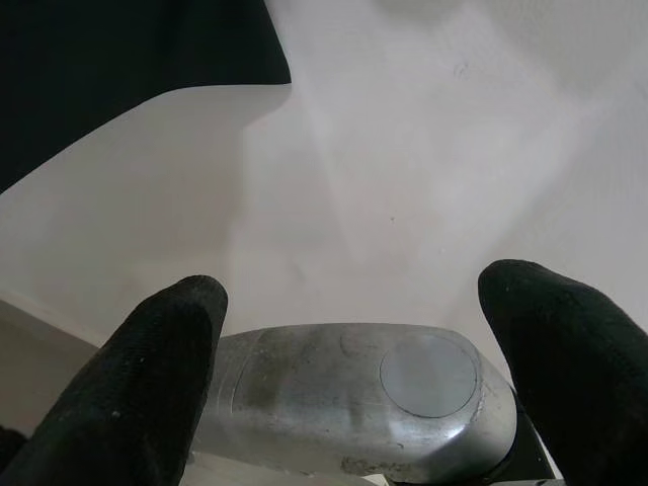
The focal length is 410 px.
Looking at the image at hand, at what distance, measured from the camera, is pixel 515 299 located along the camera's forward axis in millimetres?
87

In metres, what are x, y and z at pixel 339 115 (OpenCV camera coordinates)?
(0.010, -0.102, 0.330)

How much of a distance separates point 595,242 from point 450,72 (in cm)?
23.3

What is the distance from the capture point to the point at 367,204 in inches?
15.38

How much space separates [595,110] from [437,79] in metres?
0.120

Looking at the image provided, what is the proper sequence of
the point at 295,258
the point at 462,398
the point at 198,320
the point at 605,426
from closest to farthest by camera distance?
the point at 605,426 < the point at 198,320 < the point at 462,398 < the point at 295,258

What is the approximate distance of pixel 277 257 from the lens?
0.459 meters

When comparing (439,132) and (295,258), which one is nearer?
(439,132)

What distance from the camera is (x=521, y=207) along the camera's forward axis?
374 mm

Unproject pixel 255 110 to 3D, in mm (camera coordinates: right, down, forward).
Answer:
(-58, -107, 333)

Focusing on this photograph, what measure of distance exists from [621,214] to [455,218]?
0.144 metres

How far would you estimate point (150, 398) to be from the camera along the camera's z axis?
0.064 meters

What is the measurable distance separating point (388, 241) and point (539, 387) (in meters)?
0.343

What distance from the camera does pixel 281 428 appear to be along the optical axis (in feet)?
0.733

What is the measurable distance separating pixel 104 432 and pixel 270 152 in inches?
12.83

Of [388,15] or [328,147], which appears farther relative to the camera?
[328,147]

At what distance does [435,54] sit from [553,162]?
0.138 metres

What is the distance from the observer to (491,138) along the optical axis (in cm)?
32.8

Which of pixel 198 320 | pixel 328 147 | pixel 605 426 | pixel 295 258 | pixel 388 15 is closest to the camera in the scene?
pixel 605 426

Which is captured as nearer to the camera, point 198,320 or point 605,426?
point 605,426

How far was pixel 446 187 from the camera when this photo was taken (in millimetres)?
368

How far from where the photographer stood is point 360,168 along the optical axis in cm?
36.3

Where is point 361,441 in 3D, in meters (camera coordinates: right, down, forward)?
(0.017, 0.099, 0.204)
